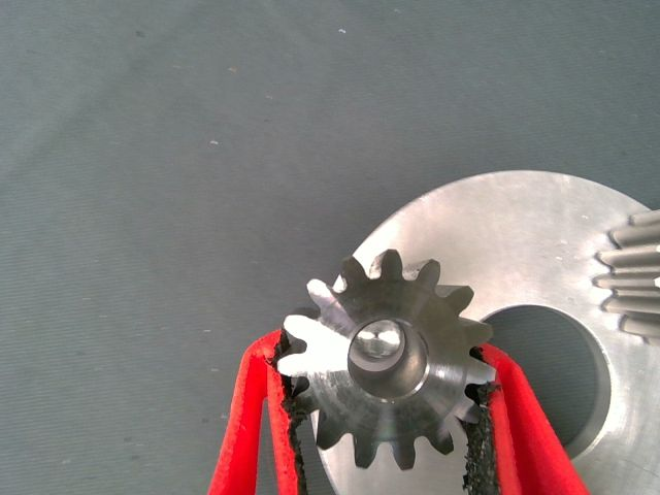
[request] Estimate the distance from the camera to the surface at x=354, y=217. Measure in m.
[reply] 0.132
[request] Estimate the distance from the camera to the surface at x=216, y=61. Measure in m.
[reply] 0.136
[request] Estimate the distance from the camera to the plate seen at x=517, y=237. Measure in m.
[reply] 0.123
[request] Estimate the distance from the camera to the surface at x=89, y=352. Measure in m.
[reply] 0.130
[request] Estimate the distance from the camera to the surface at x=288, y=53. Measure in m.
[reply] 0.136
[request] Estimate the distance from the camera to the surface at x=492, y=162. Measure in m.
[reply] 0.133
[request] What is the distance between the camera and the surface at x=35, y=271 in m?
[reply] 0.132
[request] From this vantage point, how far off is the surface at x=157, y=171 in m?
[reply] 0.133
